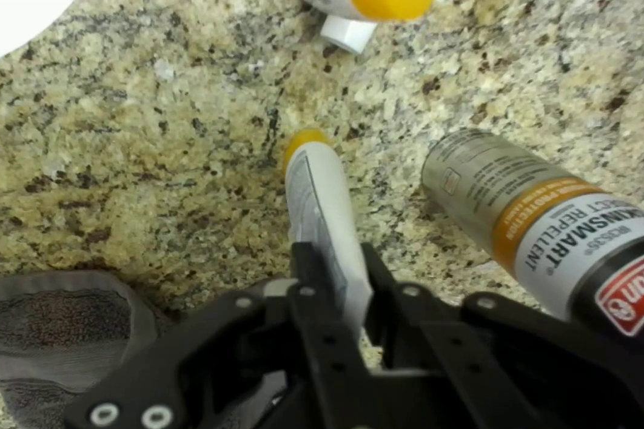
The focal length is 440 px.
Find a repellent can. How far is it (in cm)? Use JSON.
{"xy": [535, 223], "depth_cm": 18.3}
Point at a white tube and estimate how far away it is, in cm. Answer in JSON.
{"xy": [332, 200], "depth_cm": 16.4}
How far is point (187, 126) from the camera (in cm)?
24.2
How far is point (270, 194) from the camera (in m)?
0.265
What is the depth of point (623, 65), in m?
0.251
